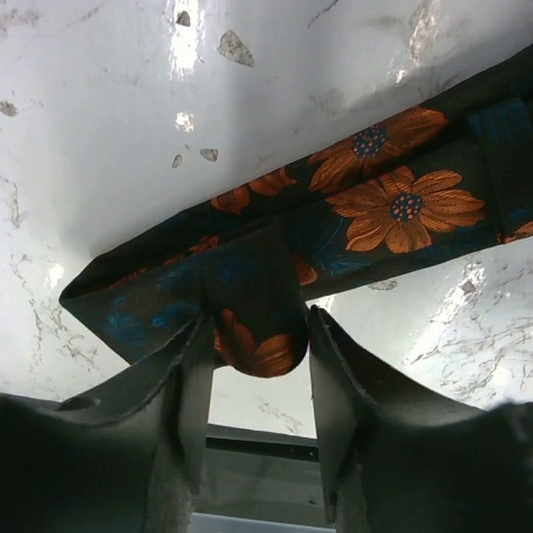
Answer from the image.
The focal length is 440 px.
end effector to the fabric at 505,159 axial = 16 mm
required lateral move for the fabric at 505,159 = right
